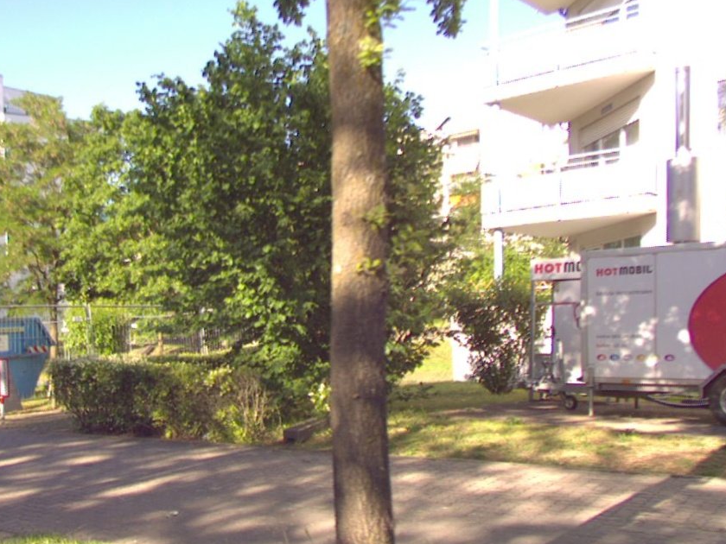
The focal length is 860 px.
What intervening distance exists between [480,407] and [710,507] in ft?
21.4

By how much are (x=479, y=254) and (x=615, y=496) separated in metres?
4.15

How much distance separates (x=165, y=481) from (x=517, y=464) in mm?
3396

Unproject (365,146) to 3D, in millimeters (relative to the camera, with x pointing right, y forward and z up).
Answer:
(-7, 3656, 493)

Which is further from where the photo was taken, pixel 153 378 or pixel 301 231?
pixel 301 231

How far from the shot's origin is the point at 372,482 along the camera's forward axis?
7441 mm

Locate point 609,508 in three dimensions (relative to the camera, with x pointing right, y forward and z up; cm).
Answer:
(170, 643, -163)

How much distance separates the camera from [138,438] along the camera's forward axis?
10949mm

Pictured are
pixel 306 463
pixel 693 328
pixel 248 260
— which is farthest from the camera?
pixel 693 328

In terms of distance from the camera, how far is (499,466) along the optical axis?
320 inches

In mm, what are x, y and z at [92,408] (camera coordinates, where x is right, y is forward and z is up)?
(-3672, 11222, -1786)

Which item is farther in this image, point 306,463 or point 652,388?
point 652,388

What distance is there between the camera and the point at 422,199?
10.3 m

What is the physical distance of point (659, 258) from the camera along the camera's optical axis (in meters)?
11.3

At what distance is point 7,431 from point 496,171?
41.4ft

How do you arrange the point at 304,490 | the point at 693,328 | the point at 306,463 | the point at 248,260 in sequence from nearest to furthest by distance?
the point at 304,490 < the point at 306,463 < the point at 248,260 < the point at 693,328

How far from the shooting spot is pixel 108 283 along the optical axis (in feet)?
102

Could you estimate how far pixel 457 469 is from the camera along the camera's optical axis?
316 inches

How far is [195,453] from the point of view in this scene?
926 centimetres

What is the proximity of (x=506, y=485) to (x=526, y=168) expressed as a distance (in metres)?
14.1

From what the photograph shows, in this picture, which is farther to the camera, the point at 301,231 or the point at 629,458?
the point at 301,231

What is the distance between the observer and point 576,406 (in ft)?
40.7

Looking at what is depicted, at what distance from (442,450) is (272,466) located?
6.17ft
